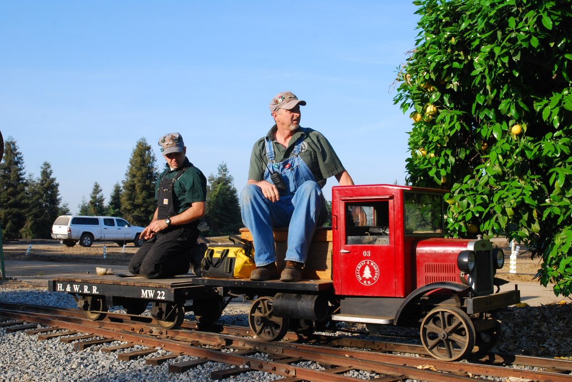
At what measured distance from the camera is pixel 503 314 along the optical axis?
7.71 meters

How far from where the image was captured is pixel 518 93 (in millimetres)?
5797

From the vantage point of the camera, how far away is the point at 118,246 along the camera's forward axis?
35.1 metres

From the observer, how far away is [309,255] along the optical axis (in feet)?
20.9

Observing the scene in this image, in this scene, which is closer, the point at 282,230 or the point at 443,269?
the point at 443,269

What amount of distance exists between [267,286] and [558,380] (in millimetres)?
2784

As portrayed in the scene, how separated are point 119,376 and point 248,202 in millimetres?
2157

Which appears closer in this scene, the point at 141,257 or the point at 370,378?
the point at 370,378

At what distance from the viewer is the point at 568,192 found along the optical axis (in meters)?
5.57

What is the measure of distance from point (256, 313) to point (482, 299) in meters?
2.46

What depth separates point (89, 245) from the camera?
3466cm

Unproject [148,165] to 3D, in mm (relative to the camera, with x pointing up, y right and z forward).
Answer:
(2744, -15030, 61500)

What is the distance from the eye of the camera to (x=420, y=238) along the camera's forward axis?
5816 millimetres

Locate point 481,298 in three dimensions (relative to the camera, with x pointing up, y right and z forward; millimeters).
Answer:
(-968, 1767, 5086)

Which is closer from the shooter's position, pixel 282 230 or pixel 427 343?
pixel 427 343

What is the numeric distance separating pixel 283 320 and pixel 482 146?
3.04 metres

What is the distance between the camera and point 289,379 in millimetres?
4859

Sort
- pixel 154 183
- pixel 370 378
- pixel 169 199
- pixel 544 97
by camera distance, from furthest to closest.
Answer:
pixel 154 183 → pixel 169 199 → pixel 544 97 → pixel 370 378

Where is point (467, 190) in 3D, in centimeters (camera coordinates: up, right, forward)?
(1, 202, 627)

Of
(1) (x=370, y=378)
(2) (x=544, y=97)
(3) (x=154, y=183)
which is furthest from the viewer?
(3) (x=154, y=183)

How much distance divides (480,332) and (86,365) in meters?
3.86

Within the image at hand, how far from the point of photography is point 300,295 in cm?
582

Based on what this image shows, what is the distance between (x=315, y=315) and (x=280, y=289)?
1.67 feet
